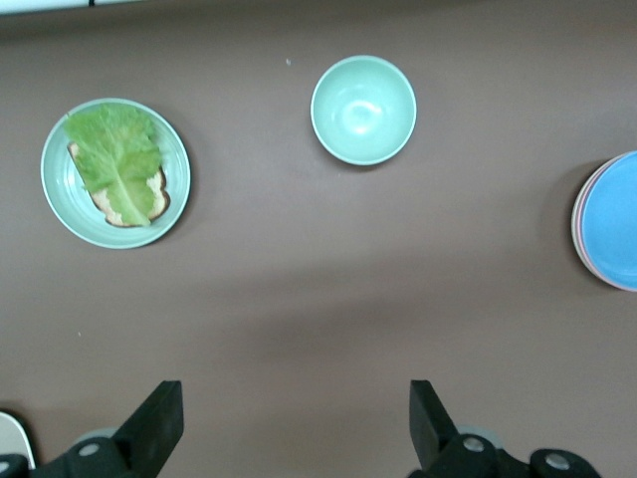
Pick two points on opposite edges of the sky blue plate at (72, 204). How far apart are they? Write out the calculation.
Real span ~ 20.2 cm
Opposite edges: (41, 173), (190, 173)
Apparent span = 190 - 41 = 149 px
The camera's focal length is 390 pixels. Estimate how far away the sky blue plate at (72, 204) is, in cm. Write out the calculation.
Distance = focal length * real span / apparent span = 390 * 20.2 / 149 = 52.9 cm
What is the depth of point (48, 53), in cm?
52.1
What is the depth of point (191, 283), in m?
0.554
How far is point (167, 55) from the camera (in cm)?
52.5
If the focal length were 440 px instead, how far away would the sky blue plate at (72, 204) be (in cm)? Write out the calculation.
Distance = focal length * real span / apparent span = 440 * 20.2 / 149 = 59.7 cm
